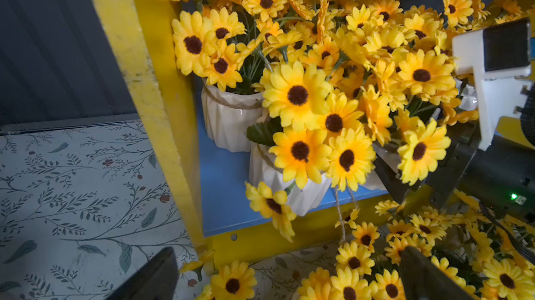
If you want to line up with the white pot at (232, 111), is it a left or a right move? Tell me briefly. Hmm, left.
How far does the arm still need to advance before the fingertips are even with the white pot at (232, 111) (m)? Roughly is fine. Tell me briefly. Close to 0.16 metres.
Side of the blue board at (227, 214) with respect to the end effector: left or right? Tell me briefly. I'd say left.
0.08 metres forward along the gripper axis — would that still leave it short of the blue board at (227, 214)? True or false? true
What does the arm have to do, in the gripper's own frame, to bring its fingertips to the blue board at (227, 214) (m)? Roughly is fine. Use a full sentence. Move the gripper 0.06 metres to the left, 0.09 metres down and 0.11 metres forward.
